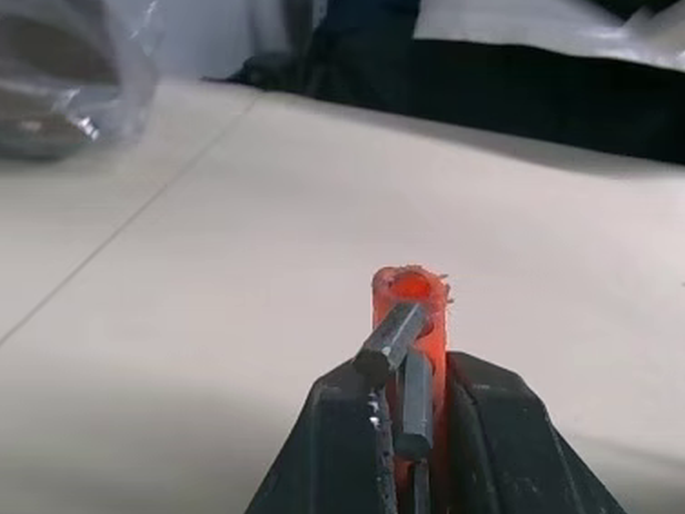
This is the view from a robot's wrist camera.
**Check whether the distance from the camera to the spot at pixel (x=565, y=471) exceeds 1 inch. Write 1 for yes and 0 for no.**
1

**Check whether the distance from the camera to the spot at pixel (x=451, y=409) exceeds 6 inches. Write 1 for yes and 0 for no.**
0

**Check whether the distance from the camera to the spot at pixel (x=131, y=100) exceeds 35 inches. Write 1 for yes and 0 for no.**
0

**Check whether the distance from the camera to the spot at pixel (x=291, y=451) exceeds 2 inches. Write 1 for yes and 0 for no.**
1

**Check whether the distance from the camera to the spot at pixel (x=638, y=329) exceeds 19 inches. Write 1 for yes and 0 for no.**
0

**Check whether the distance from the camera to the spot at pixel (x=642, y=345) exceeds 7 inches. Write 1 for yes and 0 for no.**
1

